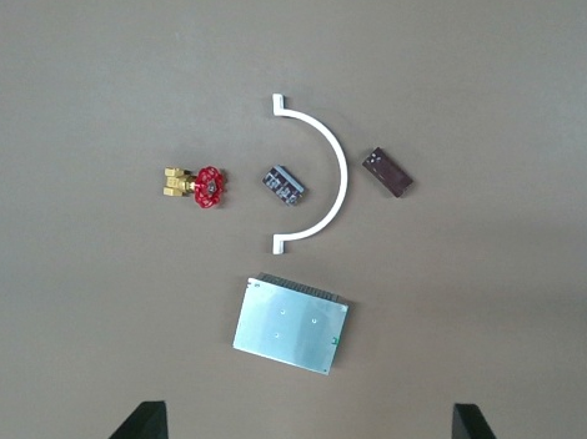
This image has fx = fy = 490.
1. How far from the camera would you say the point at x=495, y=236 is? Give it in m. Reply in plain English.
The camera sees the point at x=495, y=236 at a depth of 0.596 metres.
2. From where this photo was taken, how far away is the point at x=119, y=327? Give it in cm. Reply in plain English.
Looking through the camera, the point at x=119, y=327 is about 69.7 centimetres away.
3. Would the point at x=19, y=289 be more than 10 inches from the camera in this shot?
yes
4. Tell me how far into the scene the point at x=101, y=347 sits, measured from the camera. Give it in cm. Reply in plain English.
The point at x=101, y=347 sits 70.5 centimetres from the camera.
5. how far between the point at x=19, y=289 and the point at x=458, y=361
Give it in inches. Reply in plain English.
Between the point at x=19, y=289 and the point at x=458, y=361, the distance is 24.4 inches.
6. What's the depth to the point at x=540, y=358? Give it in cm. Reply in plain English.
Relative to the camera, the point at x=540, y=358 sits at a depth of 60.5 centimetres.
